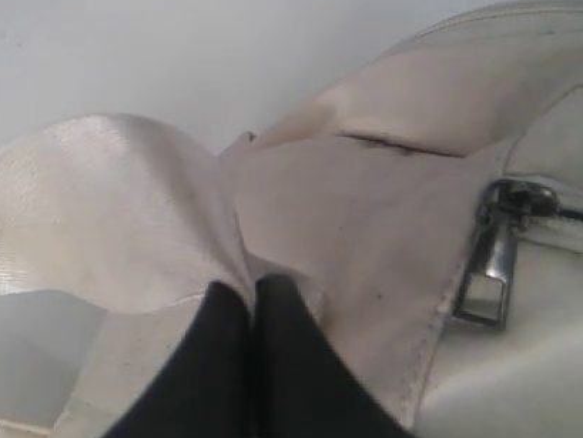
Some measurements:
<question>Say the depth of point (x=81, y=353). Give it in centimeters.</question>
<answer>About 34.7 centimeters.</answer>
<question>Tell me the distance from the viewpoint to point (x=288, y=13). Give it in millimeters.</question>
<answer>About 477 millimeters.</answer>
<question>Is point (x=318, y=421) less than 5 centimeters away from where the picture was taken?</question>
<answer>No.</answer>
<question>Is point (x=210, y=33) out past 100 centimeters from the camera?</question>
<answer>No.</answer>
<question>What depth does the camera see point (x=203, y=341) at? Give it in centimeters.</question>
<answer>About 9.4 centimeters.</answer>
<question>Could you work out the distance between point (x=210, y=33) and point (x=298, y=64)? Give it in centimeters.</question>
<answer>About 6.3 centimeters.</answer>
